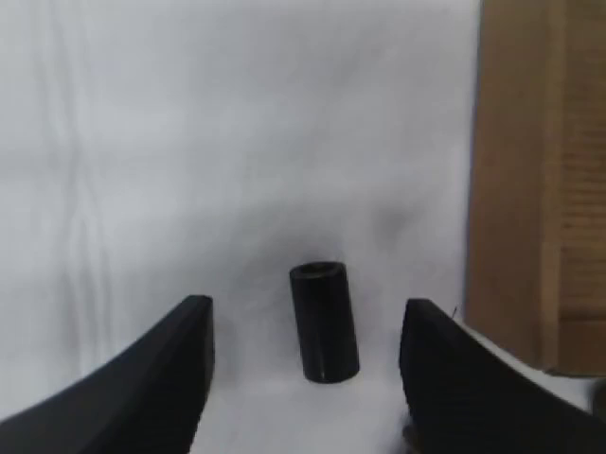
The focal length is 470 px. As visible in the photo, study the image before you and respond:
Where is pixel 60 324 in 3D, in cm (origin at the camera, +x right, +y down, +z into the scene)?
(-7.6, 3.7, 14.8)

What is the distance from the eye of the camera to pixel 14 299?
0.15 m

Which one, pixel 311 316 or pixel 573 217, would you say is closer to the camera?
pixel 311 316

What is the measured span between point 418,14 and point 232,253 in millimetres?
104

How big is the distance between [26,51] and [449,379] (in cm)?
15.0

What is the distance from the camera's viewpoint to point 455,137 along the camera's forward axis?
0.549 ft

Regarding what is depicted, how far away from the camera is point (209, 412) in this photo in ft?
0.52

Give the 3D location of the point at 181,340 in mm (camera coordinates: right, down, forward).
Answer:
(-29, 31, 110)

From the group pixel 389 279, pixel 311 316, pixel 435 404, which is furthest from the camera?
pixel 389 279

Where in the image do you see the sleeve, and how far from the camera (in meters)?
[324,323], 0.147 meters

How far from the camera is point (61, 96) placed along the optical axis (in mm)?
145

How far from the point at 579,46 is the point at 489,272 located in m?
0.09

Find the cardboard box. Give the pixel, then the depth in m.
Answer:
[516,189], 0.135 m

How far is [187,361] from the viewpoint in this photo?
11.7cm

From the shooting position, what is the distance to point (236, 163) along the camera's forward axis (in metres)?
0.15

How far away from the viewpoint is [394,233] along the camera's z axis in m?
0.17

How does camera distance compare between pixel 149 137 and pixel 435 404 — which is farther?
pixel 149 137

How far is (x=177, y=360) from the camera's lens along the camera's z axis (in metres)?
0.11

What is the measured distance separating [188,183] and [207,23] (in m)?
0.05
